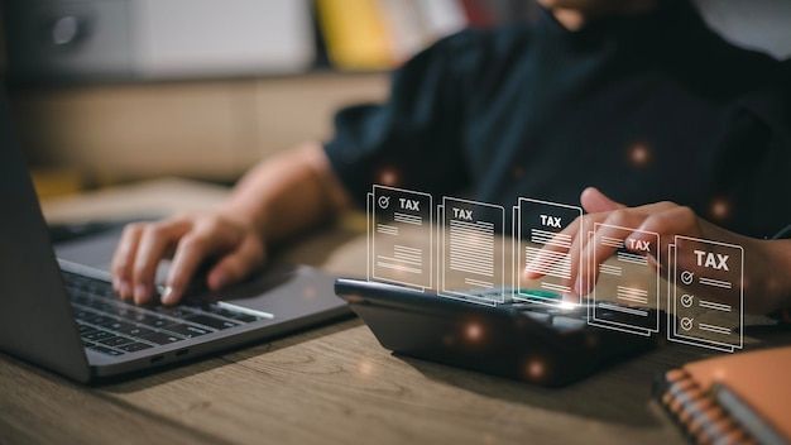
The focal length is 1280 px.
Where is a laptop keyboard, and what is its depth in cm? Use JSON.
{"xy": [137, 320], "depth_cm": 75.8}
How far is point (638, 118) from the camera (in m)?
0.926
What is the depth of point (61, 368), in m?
0.684
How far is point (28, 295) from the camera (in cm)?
68.6
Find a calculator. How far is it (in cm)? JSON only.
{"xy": [492, 334], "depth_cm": 64.3}
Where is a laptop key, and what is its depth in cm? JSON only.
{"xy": [211, 321], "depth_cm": 75.3}
